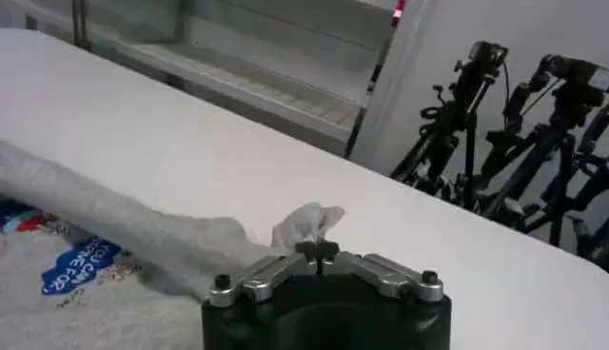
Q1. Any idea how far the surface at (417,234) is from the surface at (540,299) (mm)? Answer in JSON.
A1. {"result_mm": 149}

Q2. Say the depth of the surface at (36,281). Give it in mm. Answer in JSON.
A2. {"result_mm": 207}

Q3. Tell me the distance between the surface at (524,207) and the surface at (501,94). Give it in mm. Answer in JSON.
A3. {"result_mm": 451}

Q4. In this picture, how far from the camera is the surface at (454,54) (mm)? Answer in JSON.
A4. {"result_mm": 1204}

